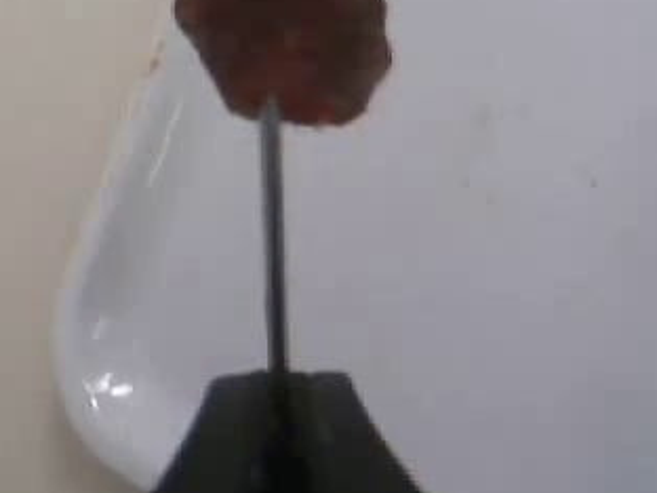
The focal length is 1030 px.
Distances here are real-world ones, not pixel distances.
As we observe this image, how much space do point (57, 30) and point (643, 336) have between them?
0.535 ft

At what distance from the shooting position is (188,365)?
229 mm

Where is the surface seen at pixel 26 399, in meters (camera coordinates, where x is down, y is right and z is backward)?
(0.037, -0.073, -0.250)

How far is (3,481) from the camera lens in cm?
25.0

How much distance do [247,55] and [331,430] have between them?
0.037 metres

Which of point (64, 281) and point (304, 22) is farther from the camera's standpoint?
point (64, 281)

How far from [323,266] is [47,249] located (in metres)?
0.078

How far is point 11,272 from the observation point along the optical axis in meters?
0.259

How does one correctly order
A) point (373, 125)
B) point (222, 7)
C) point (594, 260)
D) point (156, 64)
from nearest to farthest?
point (222, 7) → point (594, 260) → point (373, 125) → point (156, 64)

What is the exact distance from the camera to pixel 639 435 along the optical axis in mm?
185

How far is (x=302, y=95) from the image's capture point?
0.328 feet

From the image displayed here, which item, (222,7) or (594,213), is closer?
(222,7)

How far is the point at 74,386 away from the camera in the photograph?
235 millimetres

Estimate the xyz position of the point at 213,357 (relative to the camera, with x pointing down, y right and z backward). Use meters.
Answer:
(0.024, -0.025, -0.226)

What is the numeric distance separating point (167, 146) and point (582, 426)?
11.0cm

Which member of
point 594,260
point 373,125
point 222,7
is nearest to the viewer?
point 222,7

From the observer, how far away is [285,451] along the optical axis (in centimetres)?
10.5

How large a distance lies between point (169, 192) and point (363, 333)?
0.059 m

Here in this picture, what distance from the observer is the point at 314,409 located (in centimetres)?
10.5

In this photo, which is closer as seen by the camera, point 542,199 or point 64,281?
point 542,199

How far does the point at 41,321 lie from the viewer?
251 mm

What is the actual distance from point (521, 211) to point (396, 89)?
0.122 ft

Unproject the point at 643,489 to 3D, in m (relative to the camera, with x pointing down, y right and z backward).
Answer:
(0.041, 0.053, -0.184)
